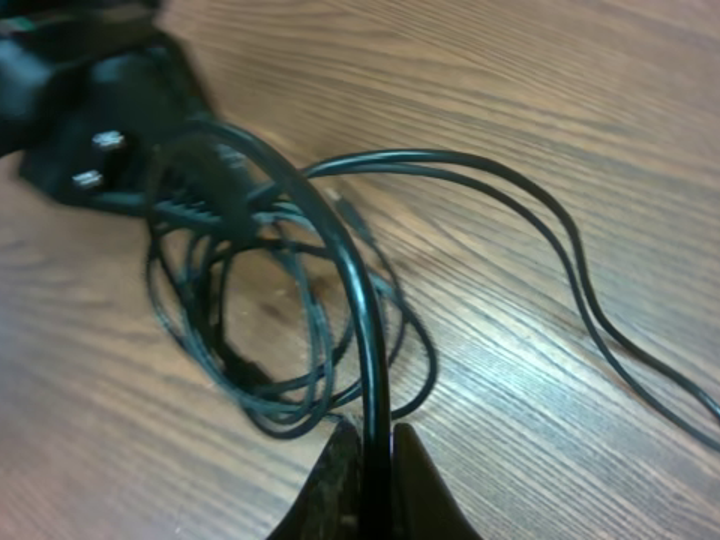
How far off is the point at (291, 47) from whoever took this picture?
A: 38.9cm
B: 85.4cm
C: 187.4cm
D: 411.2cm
A: 38.9cm

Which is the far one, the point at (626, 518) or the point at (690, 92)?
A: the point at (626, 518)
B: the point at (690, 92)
B: the point at (690, 92)

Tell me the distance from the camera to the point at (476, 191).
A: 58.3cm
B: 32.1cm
B: 32.1cm

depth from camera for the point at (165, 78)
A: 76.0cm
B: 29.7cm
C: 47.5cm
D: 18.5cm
D: 18.5cm

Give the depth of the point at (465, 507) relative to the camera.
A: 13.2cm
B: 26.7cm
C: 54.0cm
B: 26.7cm

